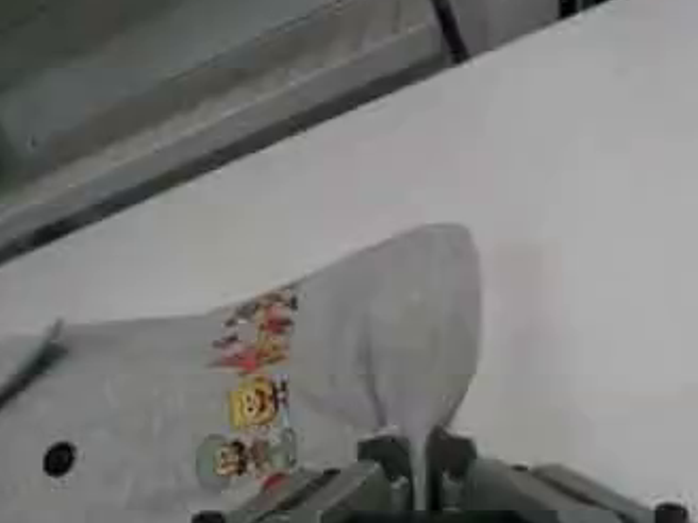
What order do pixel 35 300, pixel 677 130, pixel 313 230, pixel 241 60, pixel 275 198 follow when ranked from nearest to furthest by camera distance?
pixel 677 130 < pixel 313 230 < pixel 275 198 < pixel 35 300 < pixel 241 60

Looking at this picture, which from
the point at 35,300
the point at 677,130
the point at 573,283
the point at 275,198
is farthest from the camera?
the point at 35,300

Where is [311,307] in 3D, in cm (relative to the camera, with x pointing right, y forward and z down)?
(-1.7, 32.9, 2.1)

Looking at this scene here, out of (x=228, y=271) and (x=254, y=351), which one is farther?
(x=228, y=271)

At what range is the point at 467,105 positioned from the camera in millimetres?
461

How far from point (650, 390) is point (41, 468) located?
0.26 meters

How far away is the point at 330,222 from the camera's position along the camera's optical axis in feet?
1.35

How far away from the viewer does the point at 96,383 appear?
36.8 centimetres

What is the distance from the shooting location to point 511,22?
1.31m

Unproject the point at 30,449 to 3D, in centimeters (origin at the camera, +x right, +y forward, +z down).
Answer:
(-15.1, 34.1, 9.0)

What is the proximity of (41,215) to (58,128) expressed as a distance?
400 mm

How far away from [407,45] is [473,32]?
429mm

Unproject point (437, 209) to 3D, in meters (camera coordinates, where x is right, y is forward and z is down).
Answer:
(0.046, 0.365, -0.027)

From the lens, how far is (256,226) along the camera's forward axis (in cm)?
45.8

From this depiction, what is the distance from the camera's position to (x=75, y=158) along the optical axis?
123.7 cm

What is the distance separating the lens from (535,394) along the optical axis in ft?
0.75

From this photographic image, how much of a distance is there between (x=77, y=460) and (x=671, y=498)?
0.25m

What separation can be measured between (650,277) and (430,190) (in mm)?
159

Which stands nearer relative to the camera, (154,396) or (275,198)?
(154,396)

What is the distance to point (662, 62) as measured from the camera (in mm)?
384

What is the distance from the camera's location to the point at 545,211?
314 mm

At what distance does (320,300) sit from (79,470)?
0.13m

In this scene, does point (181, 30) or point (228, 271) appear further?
point (181, 30)
